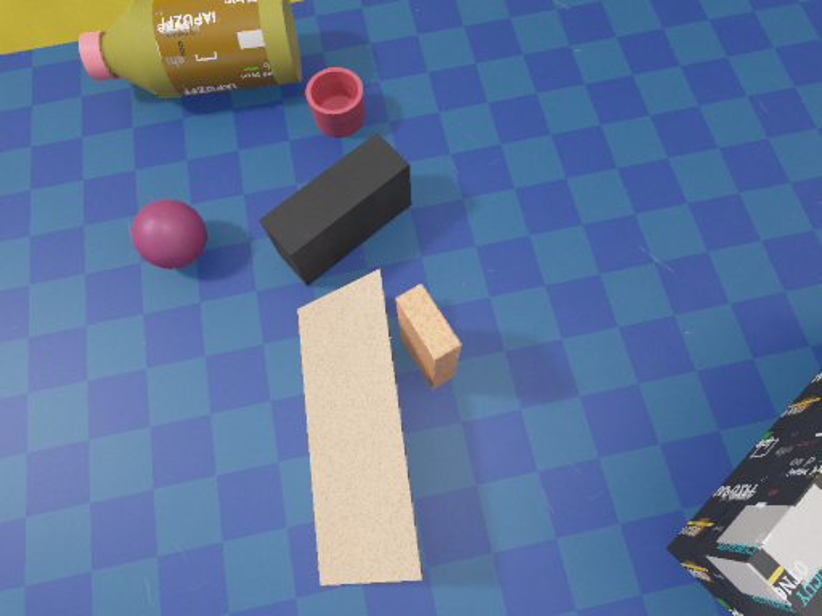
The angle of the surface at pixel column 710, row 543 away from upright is 0 degrees.
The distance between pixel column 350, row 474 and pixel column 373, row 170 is 17.2 cm.
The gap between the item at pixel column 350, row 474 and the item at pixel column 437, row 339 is 0.6 cm.
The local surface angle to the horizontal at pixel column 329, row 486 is 39 degrees.
